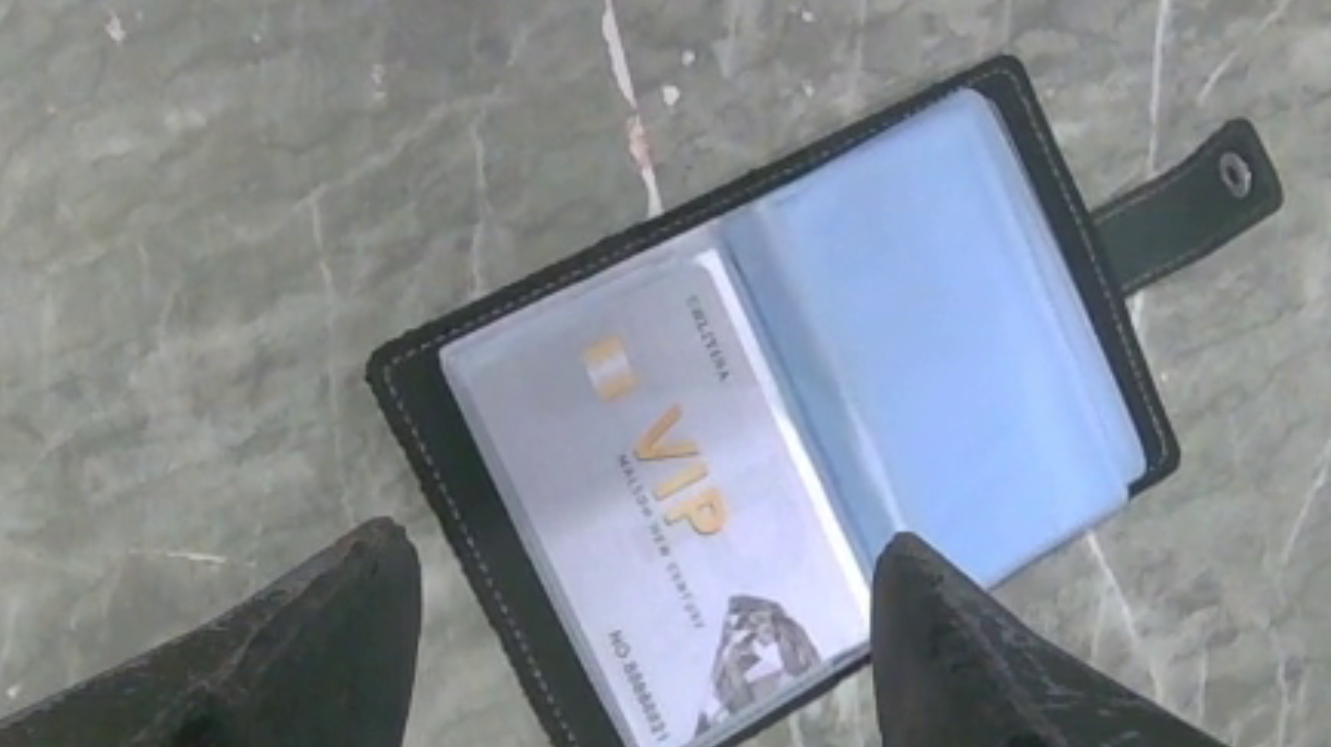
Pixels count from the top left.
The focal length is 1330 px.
Q: With the gripper opened to 8.7 cm, will the pale VIP credit card fit between the fingers?
A: yes
Q: Give the true size of the pale VIP credit card along its longest axis. Measure in centimetres.
A: 9.2 cm
